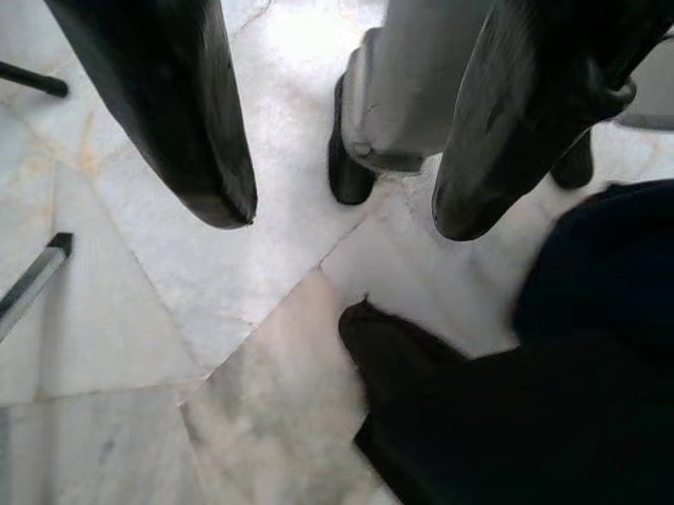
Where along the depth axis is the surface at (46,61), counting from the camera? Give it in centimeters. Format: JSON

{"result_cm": 59.8}

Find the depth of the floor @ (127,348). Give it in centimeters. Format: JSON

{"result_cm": 61.1}

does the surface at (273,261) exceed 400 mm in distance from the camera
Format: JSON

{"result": true}

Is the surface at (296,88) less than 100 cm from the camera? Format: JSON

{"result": true}

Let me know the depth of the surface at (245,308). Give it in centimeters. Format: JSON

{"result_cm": 62.4}

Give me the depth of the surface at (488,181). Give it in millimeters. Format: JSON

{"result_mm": 76}

